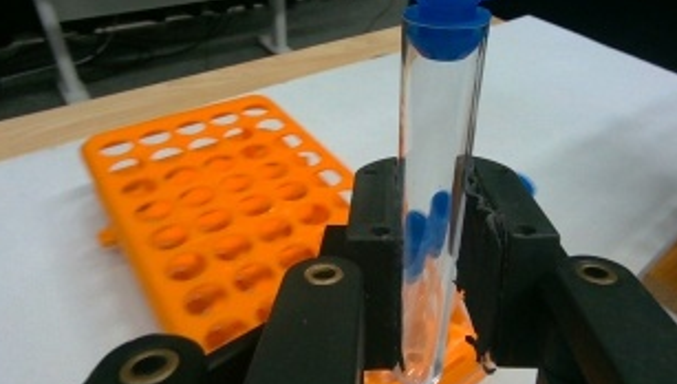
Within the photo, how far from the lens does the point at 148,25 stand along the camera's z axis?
2110 millimetres

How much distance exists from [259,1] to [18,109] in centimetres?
112.7

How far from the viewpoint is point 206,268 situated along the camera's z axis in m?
0.226

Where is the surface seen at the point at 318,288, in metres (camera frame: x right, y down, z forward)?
(-0.003, 0.014, 0.070)

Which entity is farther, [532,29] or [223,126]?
[532,29]

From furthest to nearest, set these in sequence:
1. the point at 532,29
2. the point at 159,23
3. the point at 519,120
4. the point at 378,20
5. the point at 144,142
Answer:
the point at 378,20
the point at 159,23
the point at 532,29
the point at 519,120
the point at 144,142

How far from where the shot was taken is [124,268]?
289 millimetres

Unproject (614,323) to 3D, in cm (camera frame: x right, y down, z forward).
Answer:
(3.5, 1.7, 5.8)

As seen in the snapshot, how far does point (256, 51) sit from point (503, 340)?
204.7cm

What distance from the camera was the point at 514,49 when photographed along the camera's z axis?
561 millimetres

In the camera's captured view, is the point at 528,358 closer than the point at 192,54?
Yes

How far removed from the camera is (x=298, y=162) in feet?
0.968

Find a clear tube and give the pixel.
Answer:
[437,173]

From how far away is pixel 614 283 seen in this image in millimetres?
67

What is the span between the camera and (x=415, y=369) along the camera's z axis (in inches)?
4.22

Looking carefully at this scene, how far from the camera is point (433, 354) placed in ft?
0.337

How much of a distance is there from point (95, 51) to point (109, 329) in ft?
6.184

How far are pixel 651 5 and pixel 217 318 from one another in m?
1.069
